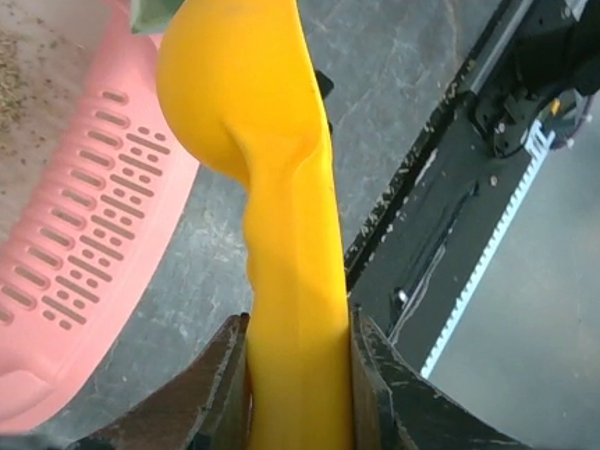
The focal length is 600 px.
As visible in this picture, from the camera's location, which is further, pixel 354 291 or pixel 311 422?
pixel 354 291

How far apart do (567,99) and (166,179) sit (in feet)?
1.649

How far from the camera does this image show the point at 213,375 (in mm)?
101

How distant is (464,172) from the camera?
0.601 m

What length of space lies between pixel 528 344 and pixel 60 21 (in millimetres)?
548

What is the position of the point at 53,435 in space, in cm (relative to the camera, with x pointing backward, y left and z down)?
(-40.4, 16.8, 14.4)

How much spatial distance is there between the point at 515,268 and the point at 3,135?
1.650 ft

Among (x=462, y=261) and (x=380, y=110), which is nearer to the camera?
(x=380, y=110)

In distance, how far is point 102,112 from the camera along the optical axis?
1.116 ft

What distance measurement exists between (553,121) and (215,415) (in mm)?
668

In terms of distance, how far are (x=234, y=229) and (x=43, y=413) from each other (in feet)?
0.662

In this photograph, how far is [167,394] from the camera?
9.3cm

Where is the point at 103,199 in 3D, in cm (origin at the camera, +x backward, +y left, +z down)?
(-33.8, 11.0, -1.4)

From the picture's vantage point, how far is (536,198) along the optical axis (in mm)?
661

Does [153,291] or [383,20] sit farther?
[383,20]

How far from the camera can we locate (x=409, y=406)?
0.088 m

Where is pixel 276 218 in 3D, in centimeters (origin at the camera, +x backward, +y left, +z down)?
(-13.9, 0.5, -0.1)

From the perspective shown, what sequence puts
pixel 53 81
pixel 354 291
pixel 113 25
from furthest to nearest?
pixel 354 291 → pixel 53 81 → pixel 113 25

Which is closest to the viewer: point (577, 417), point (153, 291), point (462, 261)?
point (153, 291)

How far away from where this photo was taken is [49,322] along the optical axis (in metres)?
0.318

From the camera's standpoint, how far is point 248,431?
0.386 feet

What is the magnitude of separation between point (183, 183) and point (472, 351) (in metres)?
0.380

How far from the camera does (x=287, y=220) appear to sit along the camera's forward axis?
5.44 inches
